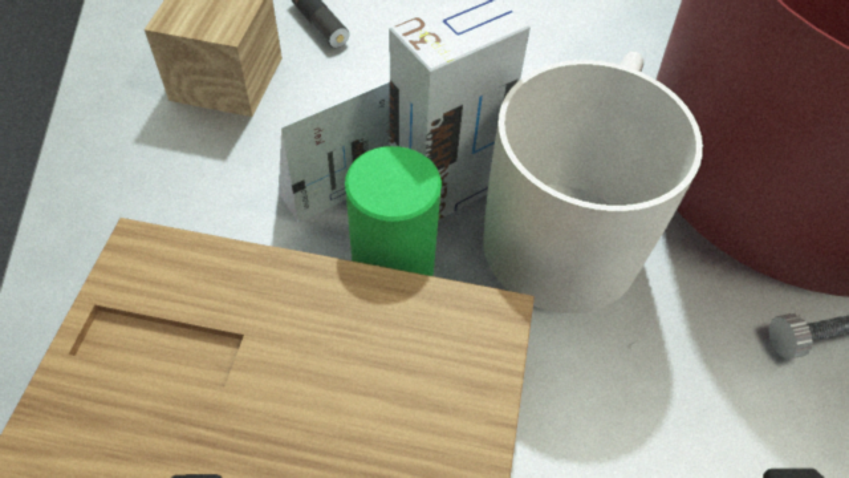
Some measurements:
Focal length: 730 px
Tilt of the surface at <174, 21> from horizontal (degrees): 0°
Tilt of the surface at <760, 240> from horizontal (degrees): 87°
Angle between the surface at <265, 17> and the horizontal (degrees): 90°
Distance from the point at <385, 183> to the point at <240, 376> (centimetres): 9.1 cm
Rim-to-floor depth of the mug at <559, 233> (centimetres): 7.9 cm
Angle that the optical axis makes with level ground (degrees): 55°
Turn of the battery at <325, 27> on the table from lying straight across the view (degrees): 56°
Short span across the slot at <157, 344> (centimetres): 2.2 cm
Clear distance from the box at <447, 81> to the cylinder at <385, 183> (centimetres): 0.9 cm
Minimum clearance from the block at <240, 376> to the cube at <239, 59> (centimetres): 10.3 cm
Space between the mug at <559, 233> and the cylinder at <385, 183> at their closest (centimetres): 2.4 cm
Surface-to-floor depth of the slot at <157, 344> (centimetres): 0.5 cm
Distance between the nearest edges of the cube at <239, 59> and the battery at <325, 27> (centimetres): 2.6 cm
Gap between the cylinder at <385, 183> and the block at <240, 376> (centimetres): 0.4 cm
